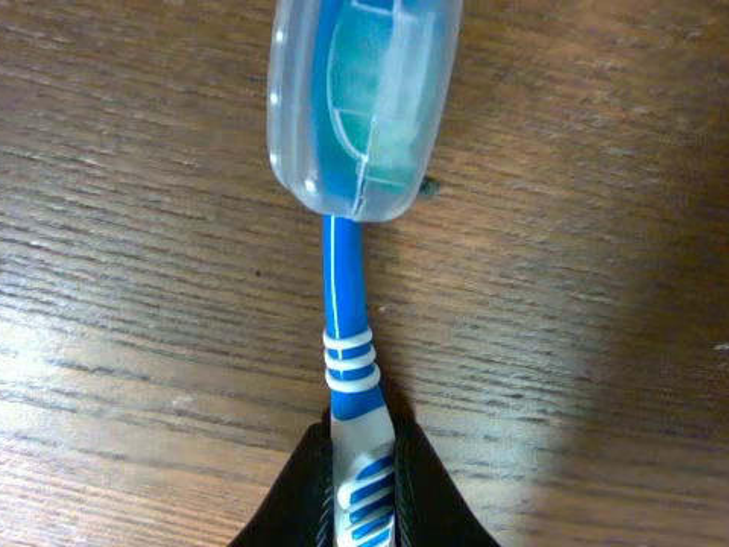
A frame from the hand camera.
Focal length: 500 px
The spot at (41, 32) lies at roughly 7.2 centimeters from the camera.
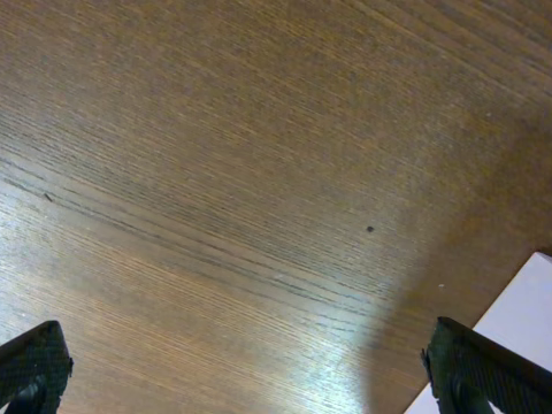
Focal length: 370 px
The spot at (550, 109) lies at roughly 19.6 centimeters from the camera.
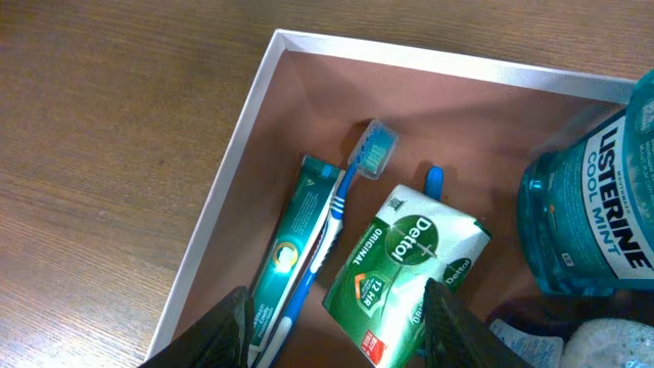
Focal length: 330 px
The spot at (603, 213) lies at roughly 12.9 centimeters from the camera.
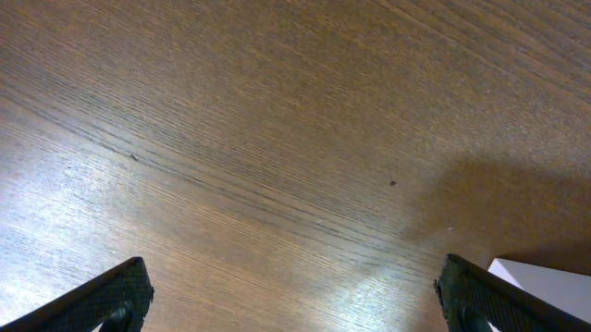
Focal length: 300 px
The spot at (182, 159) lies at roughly 22.1 centimeters from the camera.
